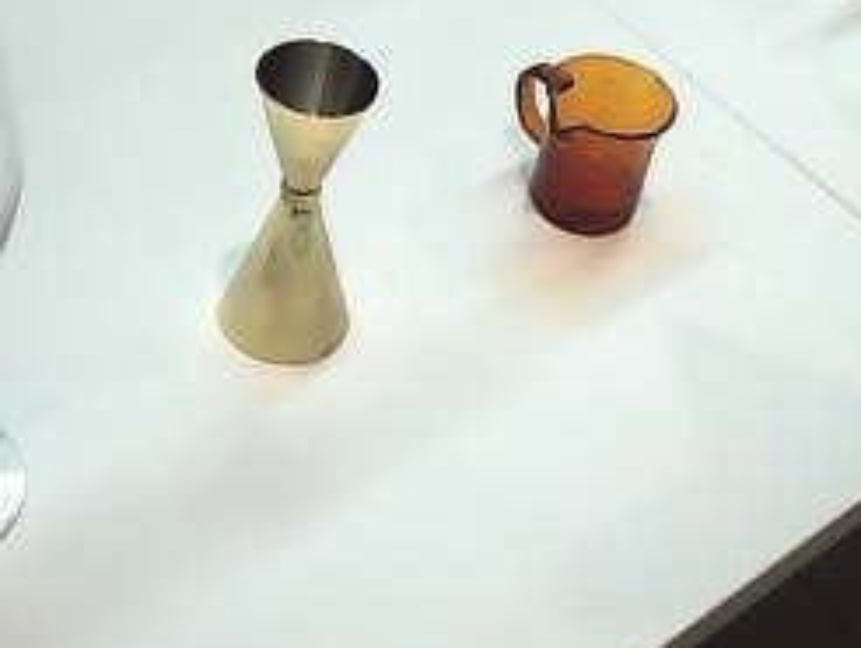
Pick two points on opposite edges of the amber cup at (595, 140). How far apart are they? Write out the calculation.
Real size ~ 8.0 cm
Endpoints: (595, 54), (595, 232)
Size in the image = 232 - 54 = 178 px
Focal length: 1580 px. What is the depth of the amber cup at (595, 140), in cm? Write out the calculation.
Distance = focal length * real size / size in the image = 1580 * 8.0 / 178 = 71.0 cm
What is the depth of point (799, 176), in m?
0.781
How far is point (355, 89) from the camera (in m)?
0.570
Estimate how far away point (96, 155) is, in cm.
68.7
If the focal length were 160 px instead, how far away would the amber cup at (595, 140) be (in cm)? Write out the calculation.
Distance = focal length * real size / size in the image = 160 * 8.0 / 178 = 7.2 cm
